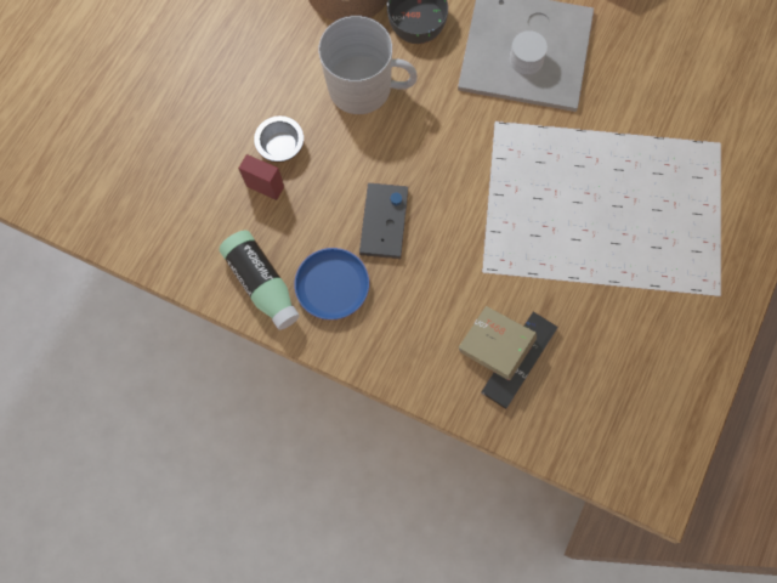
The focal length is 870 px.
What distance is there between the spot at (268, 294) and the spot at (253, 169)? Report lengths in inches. 6.2 in.
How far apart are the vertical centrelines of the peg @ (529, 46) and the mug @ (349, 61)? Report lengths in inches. 8.9 in.
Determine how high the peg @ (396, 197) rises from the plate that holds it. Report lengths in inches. 0.3 in.
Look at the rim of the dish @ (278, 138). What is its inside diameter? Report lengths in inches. 2.0 in.
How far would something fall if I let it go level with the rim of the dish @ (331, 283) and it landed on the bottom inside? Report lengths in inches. 0.5 in.
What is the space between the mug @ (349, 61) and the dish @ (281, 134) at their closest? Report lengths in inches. 2.4 in.
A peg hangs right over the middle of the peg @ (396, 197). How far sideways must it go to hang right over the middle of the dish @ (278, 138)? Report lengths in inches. 6.7 in.
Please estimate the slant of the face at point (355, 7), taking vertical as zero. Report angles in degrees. 1 degree.
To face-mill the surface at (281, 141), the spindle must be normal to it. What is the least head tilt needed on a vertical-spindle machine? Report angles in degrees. 0 degrees.
